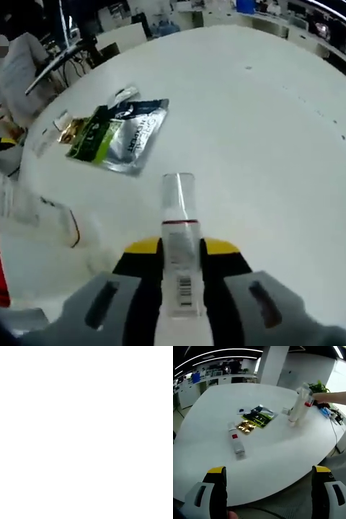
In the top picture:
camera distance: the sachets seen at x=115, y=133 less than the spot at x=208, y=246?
no
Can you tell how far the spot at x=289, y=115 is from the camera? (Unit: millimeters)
Estimated at 156 millimeters.
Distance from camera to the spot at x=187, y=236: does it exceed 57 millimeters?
yes
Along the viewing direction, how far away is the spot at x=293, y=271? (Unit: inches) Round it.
Roughly 3 inches from the viewpoint.
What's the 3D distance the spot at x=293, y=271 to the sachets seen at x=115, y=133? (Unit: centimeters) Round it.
Looks like 27 centimeters.
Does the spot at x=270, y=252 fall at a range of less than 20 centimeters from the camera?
yes
